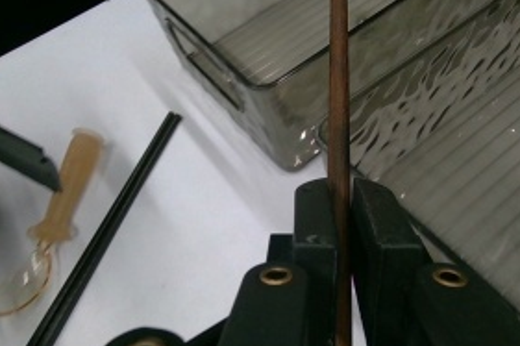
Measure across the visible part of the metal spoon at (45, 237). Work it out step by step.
True span ≈ 12.4 cm
Edges: (7, 313), (98, 135)
Span in pixels = √((98 − 7)² + (313 − 135)²) = 200 px
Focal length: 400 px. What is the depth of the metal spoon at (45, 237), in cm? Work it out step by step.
Distance from the camera = focal length × true span ÷ span in pixels = 400 × 12.4 ÷ 200 = 24.8 cm
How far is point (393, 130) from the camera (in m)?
0.214
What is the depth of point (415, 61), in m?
0.186
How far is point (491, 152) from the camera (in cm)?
23.5
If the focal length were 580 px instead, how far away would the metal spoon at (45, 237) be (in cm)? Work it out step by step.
Distance from the camera = focal length × true span ÷ span in pixels = 580 × 12.4 ÷ 200 = 36.0 cm
